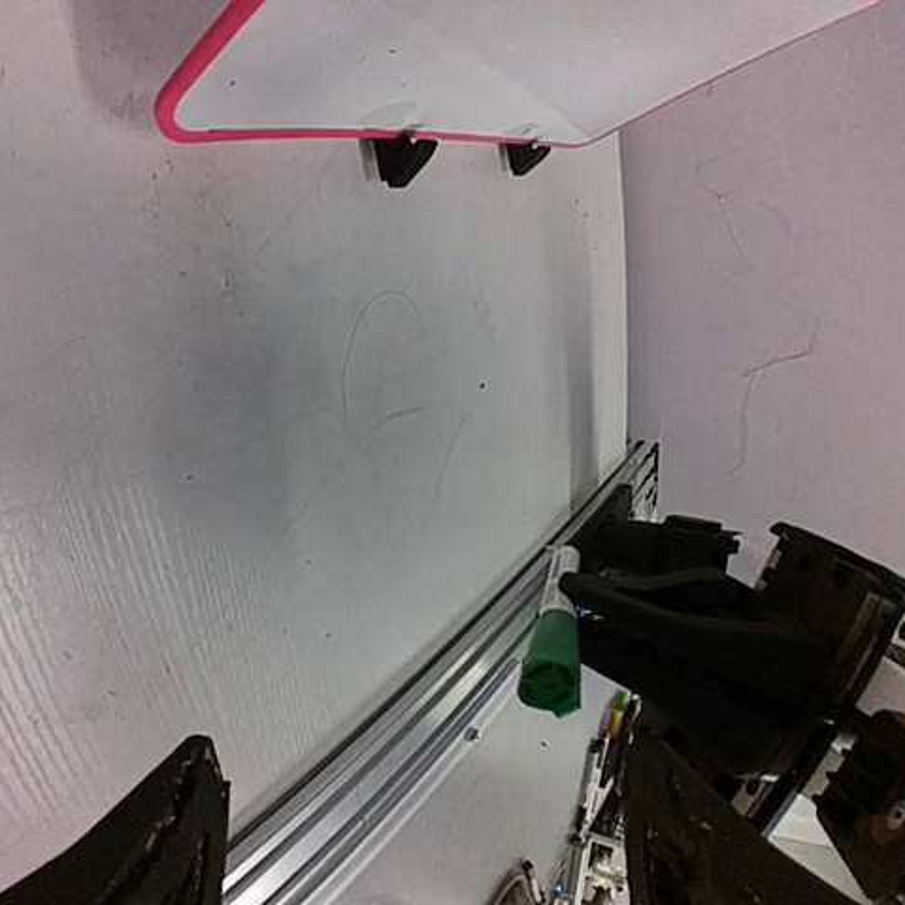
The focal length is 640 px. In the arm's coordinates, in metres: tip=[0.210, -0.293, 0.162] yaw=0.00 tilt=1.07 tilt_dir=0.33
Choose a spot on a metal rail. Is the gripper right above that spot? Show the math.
Metal rail: at (323, 830)
Where the gripper would land: (2, 566)
Error right in the image ≈ 0.132 m
Error up in the image ≈ -0.195 m
Image right, in the arm's axes = (cos(yaw), sin(yaw)) = (cos(0.00), sin(0.00)) = (1.000, 0.000)
Image up, in the arm's axes = (-sin(yaw), cos(yaw)) = (0.000, 1.000)
Move = error right × image right + error up × image up = 0.132 × (1.000, 0.000) + (-0.195) × (0.000, 1.000) = (0.132, -0.195) m
Goal = tip + move = (0.210, -0.293) + (0.132, -0.195) = (0.342, -0.488) m
Length of the move = √(0.132² + (-0.195)²) = 0.235 m
Lined up (within 0.02 m)? 0.235 ≥ 0.02, so no
